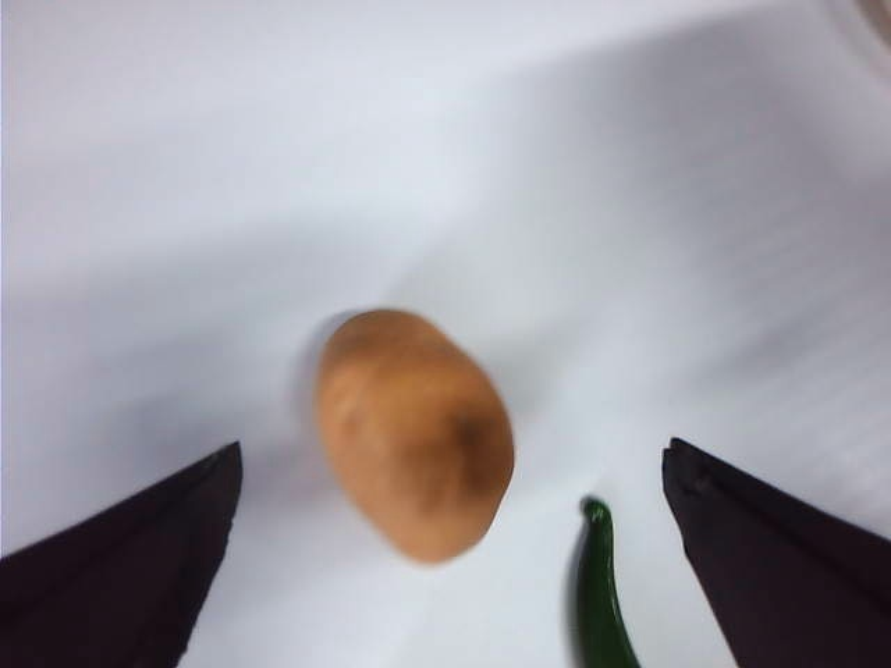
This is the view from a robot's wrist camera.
Distance from the fingertips to the potato: 72 mm.
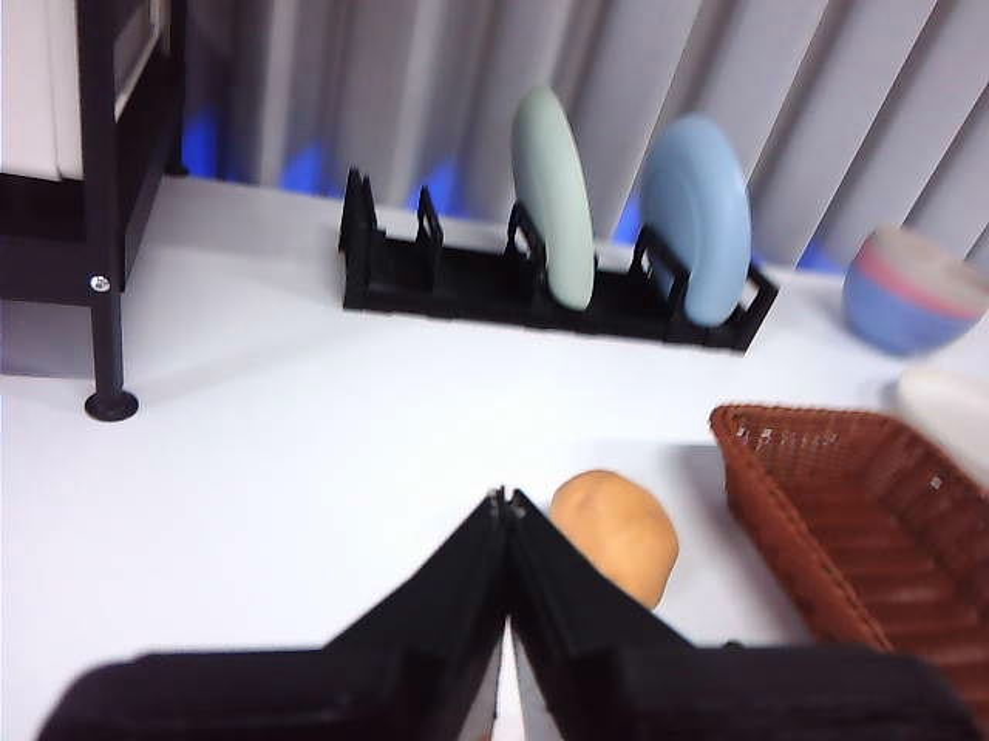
Distance from the fingertips to the potato: 244 mm.
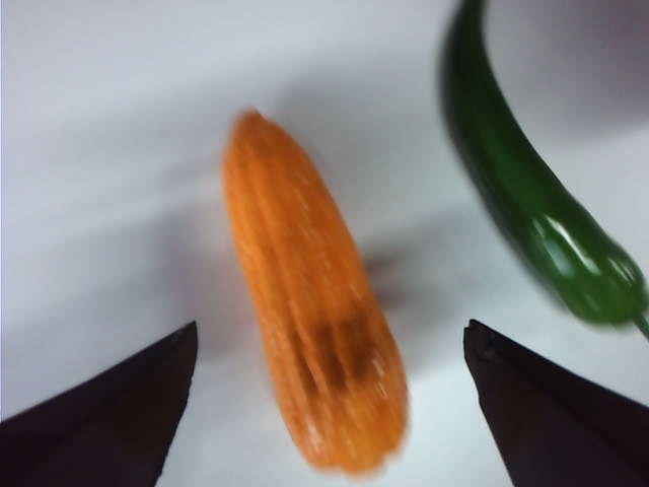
Distance from the fingertips to the cucumber: 102 mm.
